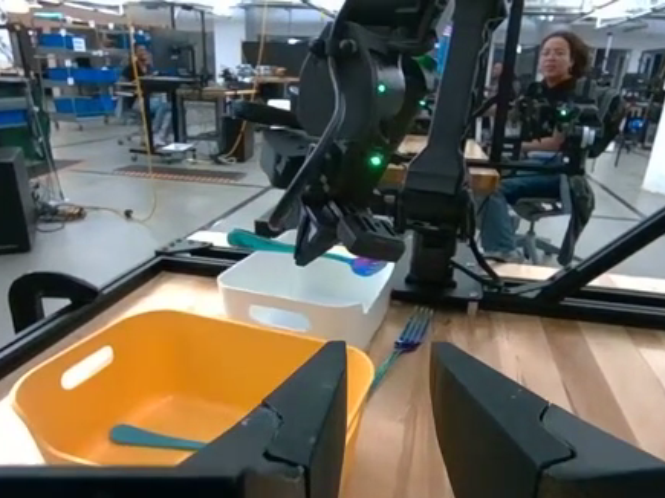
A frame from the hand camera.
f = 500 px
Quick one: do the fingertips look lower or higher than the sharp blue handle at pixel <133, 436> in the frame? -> higher
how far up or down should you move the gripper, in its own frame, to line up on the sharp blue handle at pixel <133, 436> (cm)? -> 18.1 down
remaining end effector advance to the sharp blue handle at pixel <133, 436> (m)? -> 0.209
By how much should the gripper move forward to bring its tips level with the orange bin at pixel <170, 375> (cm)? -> 26.0
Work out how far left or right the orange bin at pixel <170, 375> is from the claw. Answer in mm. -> 159 to the left
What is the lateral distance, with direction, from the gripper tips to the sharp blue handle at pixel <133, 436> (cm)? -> 17.2 to the left
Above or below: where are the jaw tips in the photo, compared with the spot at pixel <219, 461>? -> above
